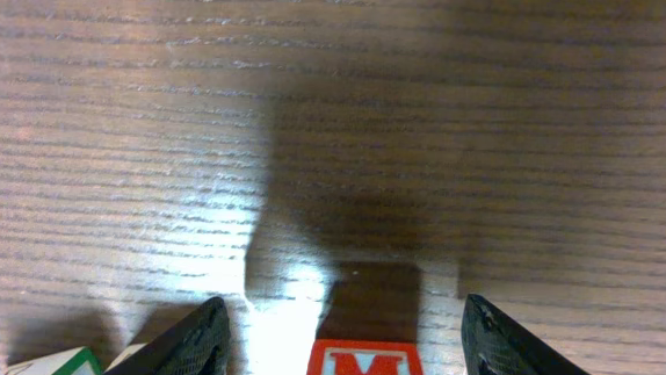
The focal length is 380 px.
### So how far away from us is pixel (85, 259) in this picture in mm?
About 110 millimetres

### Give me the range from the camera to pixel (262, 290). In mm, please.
About 107 millimetres

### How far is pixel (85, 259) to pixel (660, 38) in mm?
About 161 millimetres

